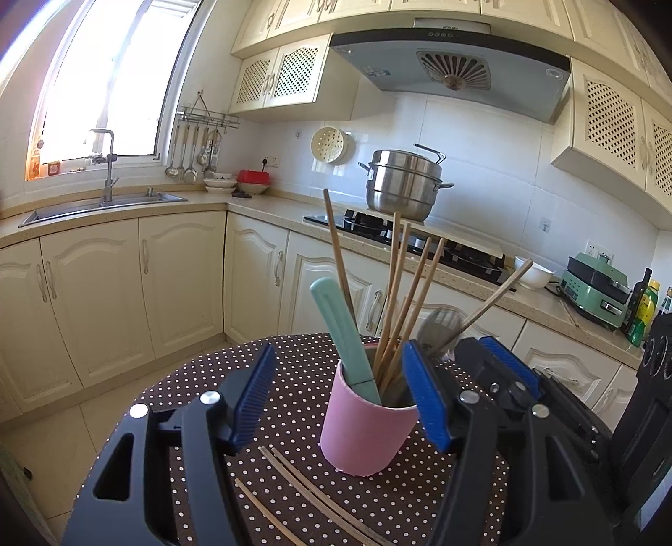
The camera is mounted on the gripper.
What's the depth of the spot at pixel (162, 262) in this frame?
0.882 m
Can you tell how far the spot at pixel (275, 109) is from the camera?
1.207 m
Which one is farther, camera-wise: the spot at pixel (320, 304) or the spot at pixel (342, 115)?
the spot at pixel (342, 115)
Can you tell how far the spot at pixel (248, 211) is from the camera?
1.008 m
Does the spot at pixel (516, 253) fall at a range of less than 0.57 m from the camera?
no
Find the real distance, not the image one, between the spot at pixel (516, 253) and the spot at pixel (162, 262).
1.538 m
